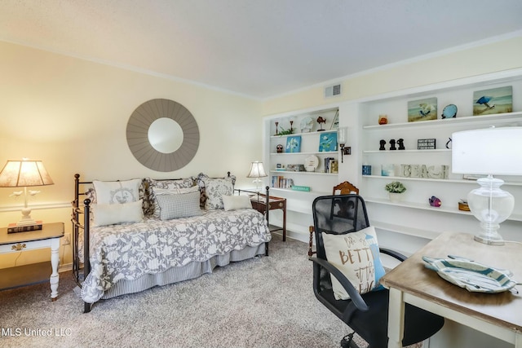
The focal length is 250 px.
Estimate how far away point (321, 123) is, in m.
4.043
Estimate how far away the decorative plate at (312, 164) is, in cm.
419.1
